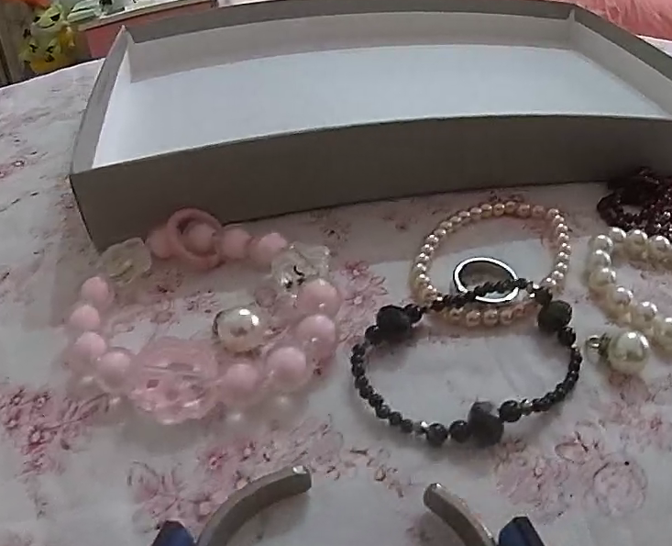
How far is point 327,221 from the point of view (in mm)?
208

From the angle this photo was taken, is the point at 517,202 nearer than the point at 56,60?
Yes

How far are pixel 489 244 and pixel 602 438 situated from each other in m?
0.08

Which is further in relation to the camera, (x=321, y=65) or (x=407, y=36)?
(x=407, y=36)

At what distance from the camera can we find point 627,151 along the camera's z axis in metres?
0.22

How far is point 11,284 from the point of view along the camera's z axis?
192 mm

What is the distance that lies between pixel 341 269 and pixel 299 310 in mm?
24

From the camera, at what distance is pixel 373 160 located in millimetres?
202

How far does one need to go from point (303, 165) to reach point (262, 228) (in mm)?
28

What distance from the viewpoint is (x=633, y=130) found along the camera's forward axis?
21.3 centimetres

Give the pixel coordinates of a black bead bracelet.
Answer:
[470, 428]

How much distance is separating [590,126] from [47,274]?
0.22 m

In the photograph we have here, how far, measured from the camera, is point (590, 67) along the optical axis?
354mm

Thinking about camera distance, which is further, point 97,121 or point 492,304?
point 97,121

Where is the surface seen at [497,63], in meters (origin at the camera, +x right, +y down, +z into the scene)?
(0.102, -0.140, 0.341)

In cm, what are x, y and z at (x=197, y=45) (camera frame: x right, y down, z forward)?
(-9.0, -15.4, 34.5)

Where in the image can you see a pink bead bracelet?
(94, 322)

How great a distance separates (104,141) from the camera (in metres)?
0.23

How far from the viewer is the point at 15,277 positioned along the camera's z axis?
0.638 ft

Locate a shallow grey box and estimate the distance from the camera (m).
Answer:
[415, 152], 0.204 m

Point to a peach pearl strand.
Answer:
(557,235)
